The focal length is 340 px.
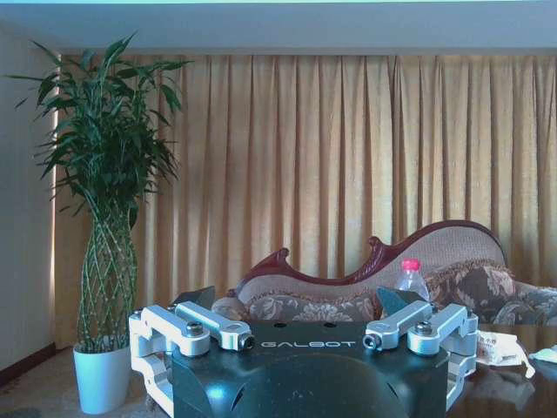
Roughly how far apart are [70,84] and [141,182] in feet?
2.225

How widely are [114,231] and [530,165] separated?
3015 mm

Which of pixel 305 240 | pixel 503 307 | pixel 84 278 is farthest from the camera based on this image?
pixel 305 240

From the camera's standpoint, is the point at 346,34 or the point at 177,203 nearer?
the point at 346,34

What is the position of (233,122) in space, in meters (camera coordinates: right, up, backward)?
(-0.363, 0.712, -2.685)

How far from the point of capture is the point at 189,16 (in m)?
2.025

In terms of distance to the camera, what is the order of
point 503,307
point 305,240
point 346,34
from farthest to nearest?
point 305,240 > point 346,34 > point 503,307

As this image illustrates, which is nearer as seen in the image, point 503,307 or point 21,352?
point 503,307

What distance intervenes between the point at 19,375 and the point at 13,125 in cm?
168.7

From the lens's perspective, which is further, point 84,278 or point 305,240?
point 305,240

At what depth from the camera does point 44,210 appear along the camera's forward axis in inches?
100.78

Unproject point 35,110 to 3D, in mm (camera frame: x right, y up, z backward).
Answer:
(-1763, 743, -2450)

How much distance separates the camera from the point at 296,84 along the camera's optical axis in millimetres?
2675

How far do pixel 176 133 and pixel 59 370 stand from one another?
1.900 m

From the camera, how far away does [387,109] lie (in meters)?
2.632

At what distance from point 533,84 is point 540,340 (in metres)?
2.656

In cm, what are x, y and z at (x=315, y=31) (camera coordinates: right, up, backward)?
(22.9, 117.8, -221.5)

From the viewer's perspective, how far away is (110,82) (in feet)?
6.815

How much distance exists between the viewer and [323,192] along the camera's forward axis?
104.92 inches

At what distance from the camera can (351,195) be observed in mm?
2645

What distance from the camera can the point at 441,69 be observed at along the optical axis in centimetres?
268.6

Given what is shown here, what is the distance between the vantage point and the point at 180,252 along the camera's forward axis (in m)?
2.667

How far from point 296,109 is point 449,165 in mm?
1278
